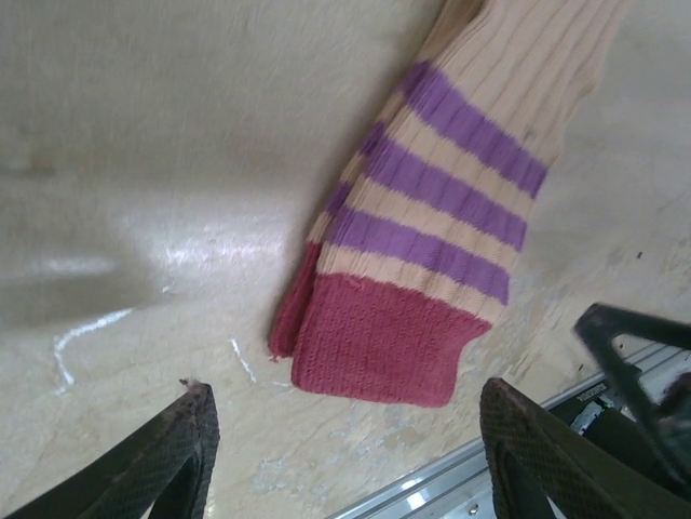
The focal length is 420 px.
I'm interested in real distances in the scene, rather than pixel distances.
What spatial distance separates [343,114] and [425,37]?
0.035 m

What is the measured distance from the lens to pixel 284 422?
164mm

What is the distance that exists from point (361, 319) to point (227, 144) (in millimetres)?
68

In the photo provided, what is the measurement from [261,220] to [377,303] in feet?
0.156

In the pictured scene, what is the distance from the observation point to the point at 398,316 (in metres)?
0.146

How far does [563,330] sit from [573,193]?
0.368ft

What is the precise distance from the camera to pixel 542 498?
0.079 metres

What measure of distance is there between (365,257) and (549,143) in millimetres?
94

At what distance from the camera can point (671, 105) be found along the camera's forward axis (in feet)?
0.747

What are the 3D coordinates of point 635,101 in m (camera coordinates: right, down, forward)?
(0.145, -0.077, 0.205)

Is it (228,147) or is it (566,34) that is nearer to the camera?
(228,147)

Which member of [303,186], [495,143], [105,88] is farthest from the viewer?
[495,143]

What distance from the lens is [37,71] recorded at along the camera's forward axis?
8.0cm

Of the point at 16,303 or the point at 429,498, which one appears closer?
the point at 16,303

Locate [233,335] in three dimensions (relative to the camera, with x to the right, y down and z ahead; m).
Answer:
(-0.034, 0.025, 0.133)

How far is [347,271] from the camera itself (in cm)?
12.9

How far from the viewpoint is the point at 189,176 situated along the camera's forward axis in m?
0.104

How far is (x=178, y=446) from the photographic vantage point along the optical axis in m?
0.079

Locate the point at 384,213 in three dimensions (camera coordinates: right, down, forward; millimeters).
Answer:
(13, -13, 129)

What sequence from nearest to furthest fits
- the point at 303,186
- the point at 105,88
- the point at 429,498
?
the point at 105,88
the point at 303,186
the point at 429,498

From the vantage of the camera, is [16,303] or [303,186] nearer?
[16,303]

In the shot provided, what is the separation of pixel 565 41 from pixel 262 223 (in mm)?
128

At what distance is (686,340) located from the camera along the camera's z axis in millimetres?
158
